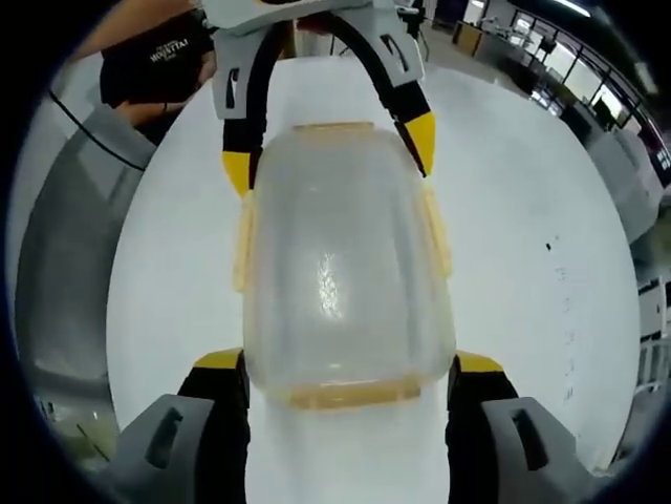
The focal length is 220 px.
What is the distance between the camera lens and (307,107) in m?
0.265

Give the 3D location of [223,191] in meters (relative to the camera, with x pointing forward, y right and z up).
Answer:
(0.211, -0.131, 0.070)

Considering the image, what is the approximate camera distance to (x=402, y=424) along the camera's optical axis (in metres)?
0.138

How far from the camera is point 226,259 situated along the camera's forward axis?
184mm

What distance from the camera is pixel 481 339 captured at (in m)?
0.161

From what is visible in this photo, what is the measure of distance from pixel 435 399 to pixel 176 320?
0.796ft

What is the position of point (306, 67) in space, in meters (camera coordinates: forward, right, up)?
(0.329, -0.076, 0.384)

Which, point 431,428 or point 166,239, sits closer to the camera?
point 431,428

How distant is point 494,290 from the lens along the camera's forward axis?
0.177 m

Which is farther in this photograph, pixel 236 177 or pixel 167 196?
pixel 167 196

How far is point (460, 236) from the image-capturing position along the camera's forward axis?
0.196 meters

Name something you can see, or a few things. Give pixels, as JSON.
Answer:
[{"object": "grey chair", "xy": [58, 263]}, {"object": "yellow latch", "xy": [351, 394]}, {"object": "black shirt", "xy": [157, 58]}]

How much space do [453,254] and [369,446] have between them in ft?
0.608

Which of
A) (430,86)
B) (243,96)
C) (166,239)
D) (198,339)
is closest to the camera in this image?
(243,96)

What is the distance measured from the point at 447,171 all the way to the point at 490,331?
17.8 centimetres

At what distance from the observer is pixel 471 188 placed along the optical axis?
8.59 inches

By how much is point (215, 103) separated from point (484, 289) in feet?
0.851

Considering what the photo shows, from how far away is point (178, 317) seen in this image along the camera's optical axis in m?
0.163
